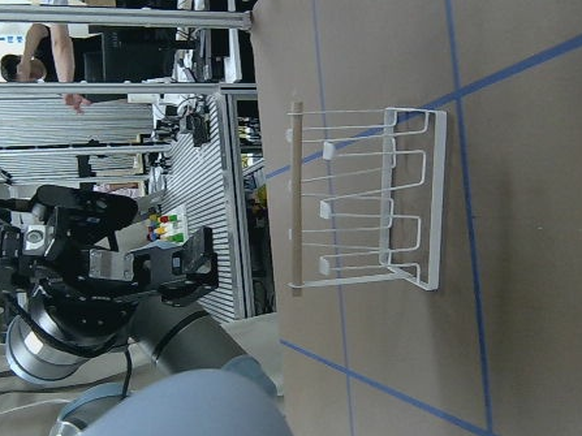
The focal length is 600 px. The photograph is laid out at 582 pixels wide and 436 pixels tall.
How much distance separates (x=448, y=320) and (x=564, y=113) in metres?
0.306

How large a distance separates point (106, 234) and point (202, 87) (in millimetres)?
1609

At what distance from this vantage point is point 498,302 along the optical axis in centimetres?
67.0

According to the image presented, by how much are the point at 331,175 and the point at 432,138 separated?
341 millimetres

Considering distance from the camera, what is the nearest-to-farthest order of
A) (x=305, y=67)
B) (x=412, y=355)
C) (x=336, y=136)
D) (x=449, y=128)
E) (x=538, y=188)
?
(x=538, y=188)
(x=449, y=128)
(x=412, y=355)
(x=336, y=136)
(x=305, y=67)

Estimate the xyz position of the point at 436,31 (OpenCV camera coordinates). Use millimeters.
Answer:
(177, -226, 742)

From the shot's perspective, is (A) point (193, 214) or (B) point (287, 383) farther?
(A) point (193, 214)

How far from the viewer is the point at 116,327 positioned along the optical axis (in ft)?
1.553

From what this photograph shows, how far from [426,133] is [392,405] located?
425 millimetres

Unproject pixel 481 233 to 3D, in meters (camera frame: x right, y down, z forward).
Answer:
(0.215, 0.018, 0.691)

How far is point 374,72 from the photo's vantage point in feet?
2.958

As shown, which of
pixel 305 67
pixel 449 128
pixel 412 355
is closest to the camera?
pixel 449 128

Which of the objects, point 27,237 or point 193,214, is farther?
point 193,214

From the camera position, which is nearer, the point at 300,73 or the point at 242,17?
the point at 300,73

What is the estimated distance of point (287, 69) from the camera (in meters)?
1.268

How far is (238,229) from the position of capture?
6.756 ft

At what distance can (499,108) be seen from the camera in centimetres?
64.5

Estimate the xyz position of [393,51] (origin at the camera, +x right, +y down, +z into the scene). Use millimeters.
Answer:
(142, -231, 843)

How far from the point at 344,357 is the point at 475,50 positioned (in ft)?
2.012

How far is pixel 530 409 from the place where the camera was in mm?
632

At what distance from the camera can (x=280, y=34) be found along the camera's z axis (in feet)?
4.220

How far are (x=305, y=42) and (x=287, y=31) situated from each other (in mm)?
116

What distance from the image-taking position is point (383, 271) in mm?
918
